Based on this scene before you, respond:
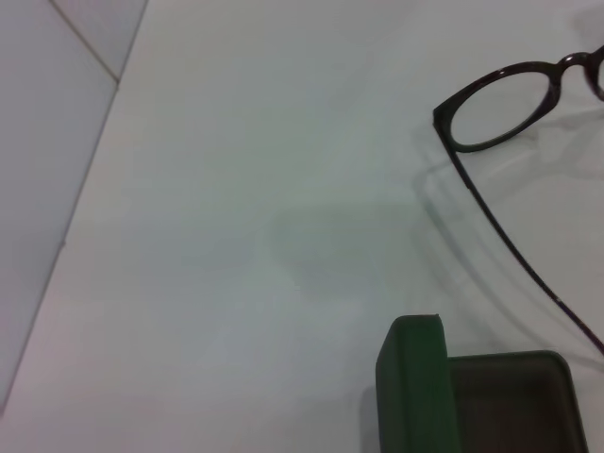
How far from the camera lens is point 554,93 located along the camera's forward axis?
0.288 m

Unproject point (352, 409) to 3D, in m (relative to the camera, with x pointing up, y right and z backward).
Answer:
(-0.085, 0.027, -0.274)

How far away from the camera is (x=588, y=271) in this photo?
0.272m

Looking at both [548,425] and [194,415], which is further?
[194,415]

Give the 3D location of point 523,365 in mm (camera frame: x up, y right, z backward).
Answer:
(-58, 96, -245)

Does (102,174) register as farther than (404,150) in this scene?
Yes

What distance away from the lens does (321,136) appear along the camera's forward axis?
0.360 metres

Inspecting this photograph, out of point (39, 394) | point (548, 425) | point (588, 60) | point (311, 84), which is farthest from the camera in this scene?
point (311, 84)

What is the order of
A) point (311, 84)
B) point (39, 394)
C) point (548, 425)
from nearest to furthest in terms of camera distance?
1. point (548, 425)
2. point (39, 394)
3. point (311, 84)

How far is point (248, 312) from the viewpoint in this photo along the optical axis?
0.315 metres

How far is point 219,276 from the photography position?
33.2cm

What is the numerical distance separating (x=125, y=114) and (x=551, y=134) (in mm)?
284

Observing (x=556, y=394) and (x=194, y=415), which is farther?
(x=194, y=415)

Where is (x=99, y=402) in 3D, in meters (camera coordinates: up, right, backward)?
(-0.095, -0.107, -0.316)

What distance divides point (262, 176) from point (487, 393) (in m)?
0.182

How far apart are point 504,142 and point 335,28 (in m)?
0.152

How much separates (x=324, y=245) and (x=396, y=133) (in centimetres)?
8.3

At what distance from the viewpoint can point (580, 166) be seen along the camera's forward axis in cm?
29.9

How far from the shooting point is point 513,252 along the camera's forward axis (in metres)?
0.287

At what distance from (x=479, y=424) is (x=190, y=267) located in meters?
0.180

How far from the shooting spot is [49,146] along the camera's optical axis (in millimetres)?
370

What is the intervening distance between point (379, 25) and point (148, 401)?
27.9 centimetres

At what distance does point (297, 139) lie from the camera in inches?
14.37
